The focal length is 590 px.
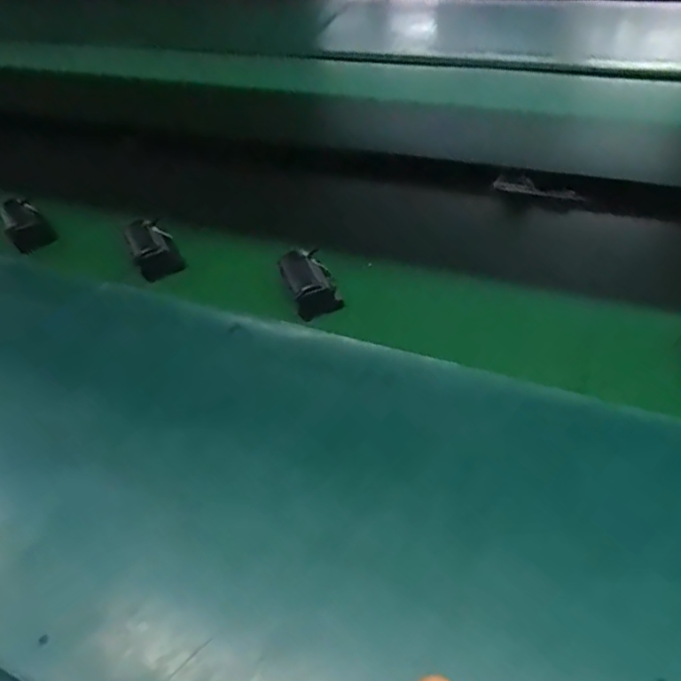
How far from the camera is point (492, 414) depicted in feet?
1.57

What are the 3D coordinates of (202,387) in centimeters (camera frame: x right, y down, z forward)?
(-13.1, 4.4, 56.2)

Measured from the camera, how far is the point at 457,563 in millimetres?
408

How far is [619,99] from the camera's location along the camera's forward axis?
101.8 centimetres

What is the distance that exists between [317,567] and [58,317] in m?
0.44

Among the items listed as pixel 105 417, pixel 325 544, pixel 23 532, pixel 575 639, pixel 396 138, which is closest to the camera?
pixel 575 639

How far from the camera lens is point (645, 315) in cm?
52.8

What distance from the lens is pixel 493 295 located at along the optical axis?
65.5 cm

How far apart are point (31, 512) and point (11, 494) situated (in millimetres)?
38

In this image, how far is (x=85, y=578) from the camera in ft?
1.46

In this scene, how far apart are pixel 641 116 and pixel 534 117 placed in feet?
0.60

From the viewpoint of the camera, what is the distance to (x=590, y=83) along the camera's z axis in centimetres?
101.9

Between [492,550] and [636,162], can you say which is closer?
[492,550]

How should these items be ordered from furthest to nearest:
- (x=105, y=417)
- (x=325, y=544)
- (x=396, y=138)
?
1. (x=396, y=138)
2. (x=105, y=417)
3. (x=325, y=544)

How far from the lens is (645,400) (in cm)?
49.8

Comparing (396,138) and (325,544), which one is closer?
(325,544)

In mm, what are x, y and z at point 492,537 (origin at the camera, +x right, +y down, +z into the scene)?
(107, 139, 416)

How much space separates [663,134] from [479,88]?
346 mm

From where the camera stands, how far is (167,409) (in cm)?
55.9

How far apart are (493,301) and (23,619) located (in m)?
0.52

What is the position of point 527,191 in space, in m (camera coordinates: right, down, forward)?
(0.227, -0.180, 0.718)

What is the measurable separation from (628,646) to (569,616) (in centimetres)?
3.7
